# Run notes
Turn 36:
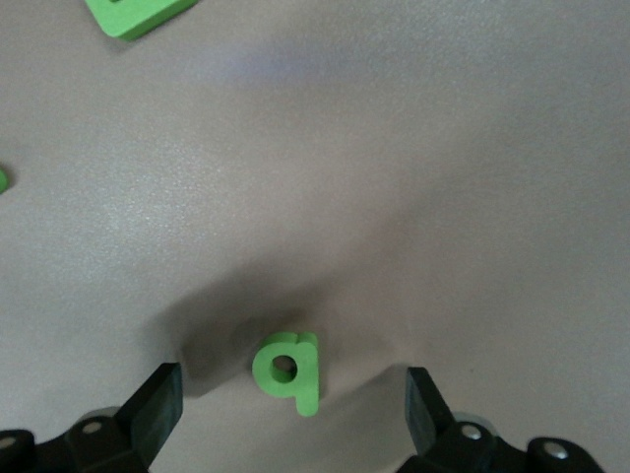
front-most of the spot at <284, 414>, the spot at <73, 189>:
The spot at <73, 189>.
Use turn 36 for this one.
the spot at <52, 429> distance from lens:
0.15 m.
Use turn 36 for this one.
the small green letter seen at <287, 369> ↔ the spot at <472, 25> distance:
0.13 m.
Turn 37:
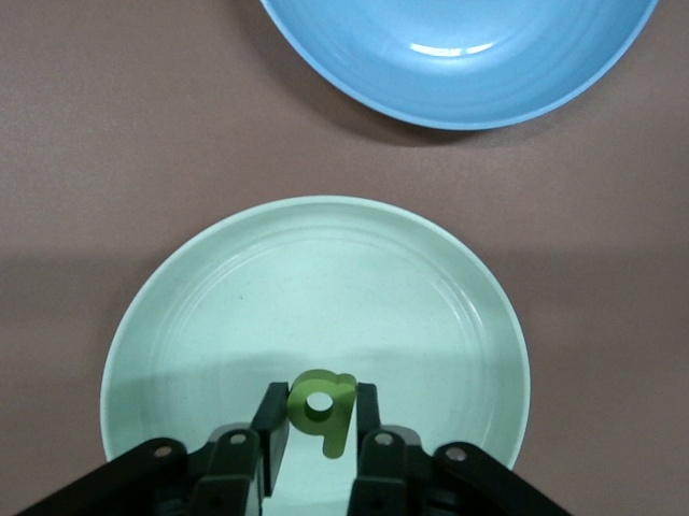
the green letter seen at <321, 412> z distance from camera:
0.15 m.
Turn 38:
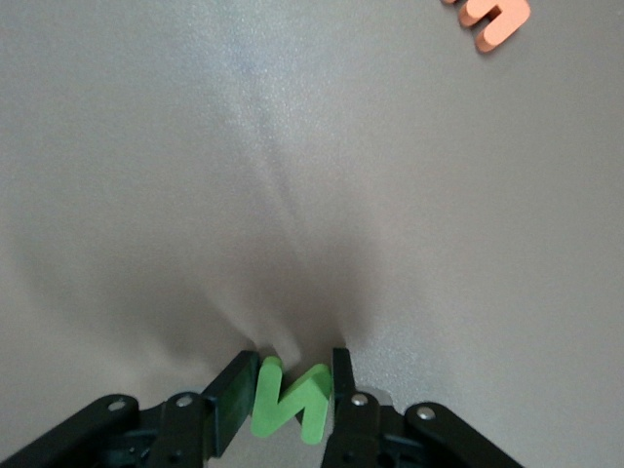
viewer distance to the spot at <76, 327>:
0.15 m.
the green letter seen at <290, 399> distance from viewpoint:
0.15 m.
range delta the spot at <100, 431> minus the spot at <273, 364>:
-0.05 m.
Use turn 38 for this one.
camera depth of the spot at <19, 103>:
0.14 m.
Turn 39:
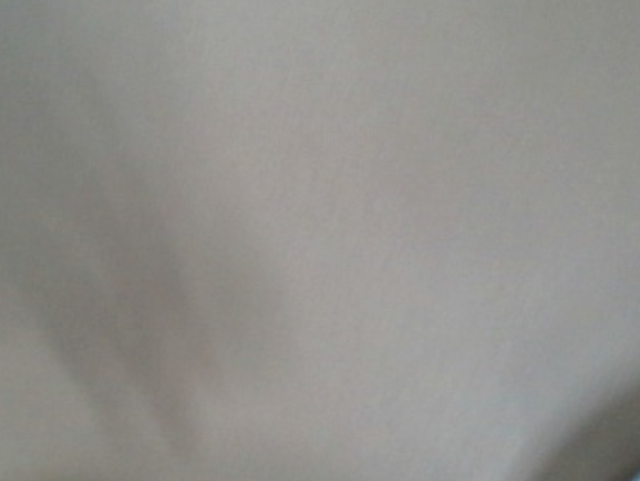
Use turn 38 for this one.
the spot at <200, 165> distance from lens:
0.14 m.
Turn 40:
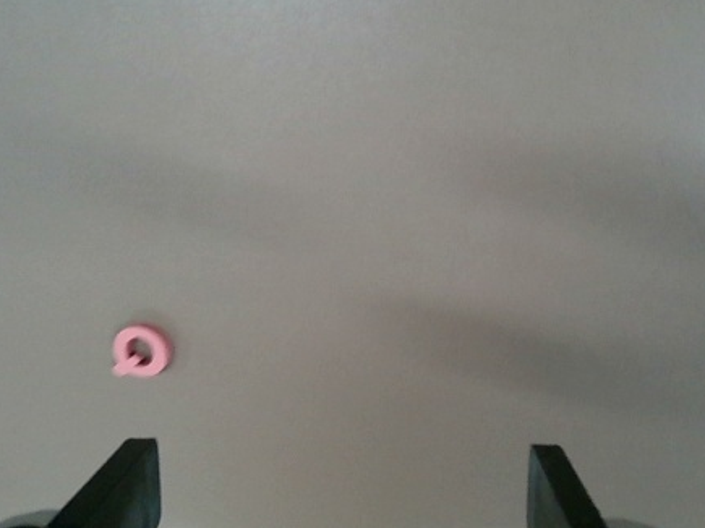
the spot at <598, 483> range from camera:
0.35 m.
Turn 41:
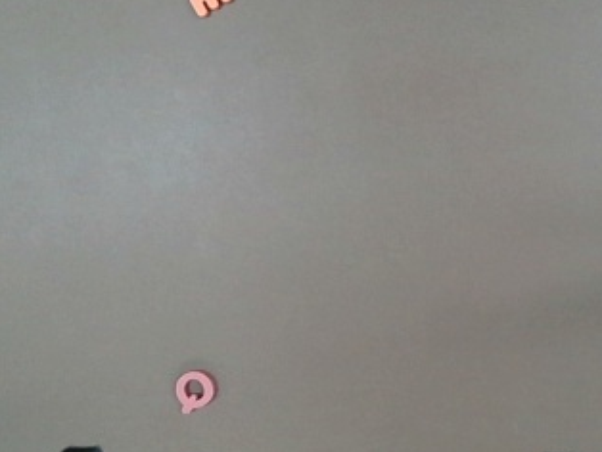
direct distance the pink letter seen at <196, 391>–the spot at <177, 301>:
0.08 m.
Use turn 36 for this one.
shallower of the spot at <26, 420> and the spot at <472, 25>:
The spot at <472, 25>.
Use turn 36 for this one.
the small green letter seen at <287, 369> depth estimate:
0.15 m.
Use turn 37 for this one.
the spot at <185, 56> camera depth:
0.18 m.
